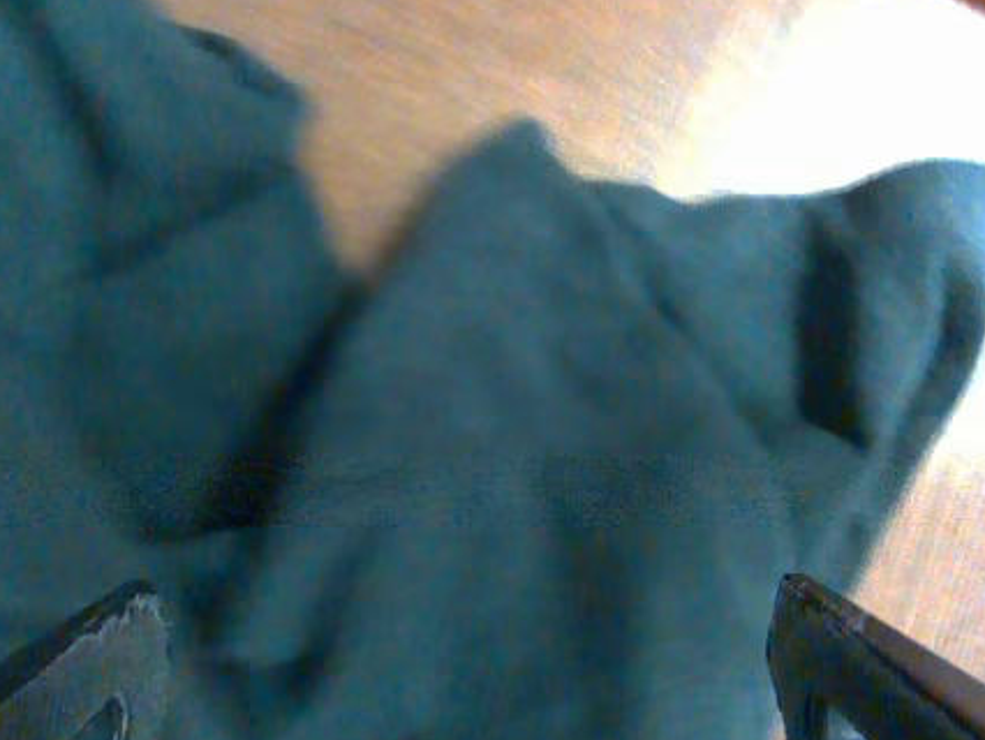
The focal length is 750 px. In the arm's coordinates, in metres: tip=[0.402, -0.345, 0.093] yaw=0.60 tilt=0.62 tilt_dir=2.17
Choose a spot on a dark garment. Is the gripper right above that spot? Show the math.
Dark garment: pixel (463, 489)
Spot straight below the gripper: (469, 559)
Gap right in the picture: about -0.001 m
Gap up in the picture: about 0.015 m
Picture right, in the arm's axes = (cos(yaw), sin(yaw)) = (cos(0.60), sin(0.60)) = (0.825, 0.565)
Picture up, in the arm's axes = (-sin(yaw), cos(yaw)) = (-0.565, 0.825)
Move = gap right * picture right + gap up * picture up = -0.001 * (0.825, 0.565) + 0.015 * (-0.565, 0.825) = (-0.009, 0.012) m
Target = tip + move = (0.402, -0.345) + (-0.009, 0.012) = (0.393, -0.333) m
Distance to move = sqrt((-0.009)^2 + 0.012^2) = 0.015 m
Lined up (within 0.02 m)? 0.015 < 0.02, so yes
